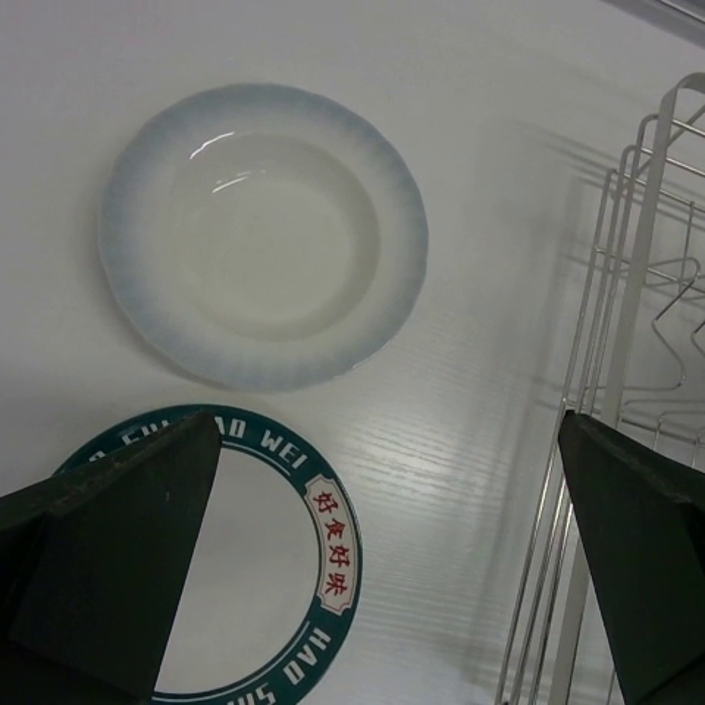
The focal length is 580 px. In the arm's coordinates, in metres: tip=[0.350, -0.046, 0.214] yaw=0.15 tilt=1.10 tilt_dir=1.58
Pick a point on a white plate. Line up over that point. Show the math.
White plate: pixel (265, 219)
Going straight down, the gripper lands at: (310, 455)
Error right in the picture ~ -0.031 m
Error up in the picture ~ 0.141 m
Picture right, in the arm's axes = (cos(yaw), sin(yaw)) = (cos(0.15), sin(0.15)) = (0.989, 0.149)
Picture up, in the arm's axes = (-sin(yaw), cos(yaw)) = (-0.149, 0.989)
Move = error right * picture right + error up * picture up = -0.031 * (0.989, 0.149) + 0.141 * (-0.149, 0.989) = (-0.052, 0.135) m
Target = tip + move = (0.350, -0.046) + (-0.052, 0.135) = (0.298, 0.089) m
Distance to move = sqrt((-0.052)**2 + 0.135**2) = 0.145 m
Already lined up (within 0.02 m)? 0.145 >= 0.02, so no
